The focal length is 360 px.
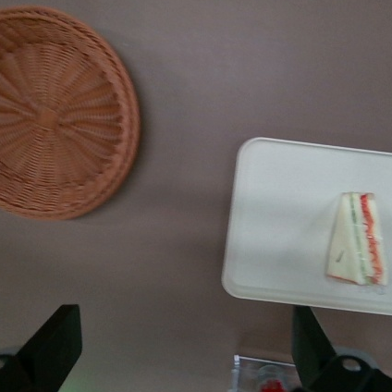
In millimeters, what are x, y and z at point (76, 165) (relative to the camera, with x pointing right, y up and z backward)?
(-183, 48, -561)

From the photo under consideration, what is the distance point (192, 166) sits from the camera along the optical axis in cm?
56.1

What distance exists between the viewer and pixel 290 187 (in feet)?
1.810

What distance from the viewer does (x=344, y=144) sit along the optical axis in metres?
0.532

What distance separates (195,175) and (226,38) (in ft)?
0.677

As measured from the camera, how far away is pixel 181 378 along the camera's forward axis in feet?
2.125

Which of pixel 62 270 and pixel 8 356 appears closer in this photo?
pixel 8 356

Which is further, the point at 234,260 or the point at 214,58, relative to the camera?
the point at 234,260

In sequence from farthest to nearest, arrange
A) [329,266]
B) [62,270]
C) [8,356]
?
[62,270], [329,266], [8,356]

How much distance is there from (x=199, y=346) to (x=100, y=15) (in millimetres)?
556

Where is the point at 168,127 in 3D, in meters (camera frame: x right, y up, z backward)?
(-0.041, 0.105, -0.551)

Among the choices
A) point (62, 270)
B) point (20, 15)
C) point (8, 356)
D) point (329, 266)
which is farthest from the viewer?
point (62, 270)

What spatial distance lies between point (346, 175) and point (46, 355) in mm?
512

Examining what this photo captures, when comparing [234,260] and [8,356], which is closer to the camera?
[8,356]

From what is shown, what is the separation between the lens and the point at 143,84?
1.771 feet

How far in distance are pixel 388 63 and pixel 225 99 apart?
0.242 m

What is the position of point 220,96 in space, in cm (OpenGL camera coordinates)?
(3.7, 14.9, -53.4)

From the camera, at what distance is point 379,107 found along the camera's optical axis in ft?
1.690

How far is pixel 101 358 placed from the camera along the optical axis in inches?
25.70

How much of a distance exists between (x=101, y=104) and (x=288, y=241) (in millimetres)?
358

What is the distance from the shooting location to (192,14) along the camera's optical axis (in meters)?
0.512

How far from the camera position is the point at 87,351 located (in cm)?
65.2

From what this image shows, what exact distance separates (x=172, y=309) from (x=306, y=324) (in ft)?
1.715
